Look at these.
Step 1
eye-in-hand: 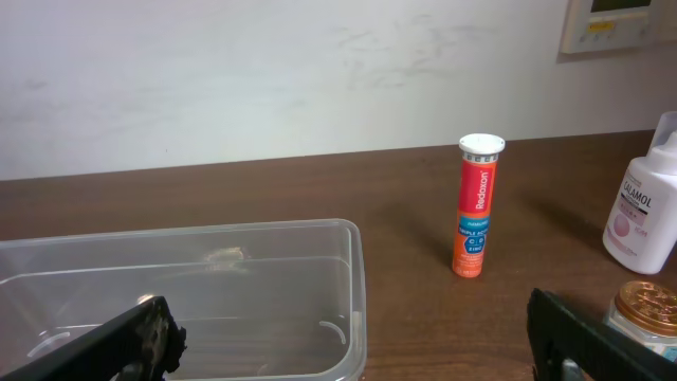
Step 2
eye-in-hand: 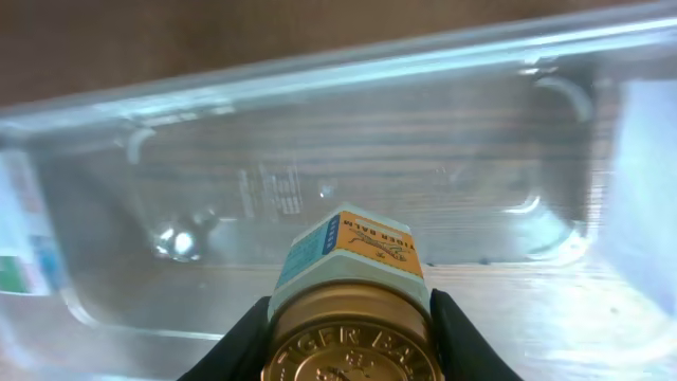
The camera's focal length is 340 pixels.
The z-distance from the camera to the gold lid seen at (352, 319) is 6.9 cm.
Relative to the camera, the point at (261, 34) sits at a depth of 20.1 cm.
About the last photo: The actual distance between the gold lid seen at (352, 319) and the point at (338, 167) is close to 15.0 cm.
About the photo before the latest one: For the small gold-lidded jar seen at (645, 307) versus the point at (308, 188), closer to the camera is the small gold-lidded jar seen at (645, 307).
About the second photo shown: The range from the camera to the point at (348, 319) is 6.9 cm.
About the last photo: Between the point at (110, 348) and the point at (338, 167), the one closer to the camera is the point at (338, 167).
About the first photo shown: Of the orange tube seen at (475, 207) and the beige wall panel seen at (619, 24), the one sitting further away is the beige wall panel.
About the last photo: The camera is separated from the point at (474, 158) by 19.4 cm.
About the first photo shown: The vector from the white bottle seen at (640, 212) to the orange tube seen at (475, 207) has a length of 14.8 cm.
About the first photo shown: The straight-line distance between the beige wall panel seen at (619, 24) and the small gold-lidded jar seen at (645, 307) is 50.3 cm.
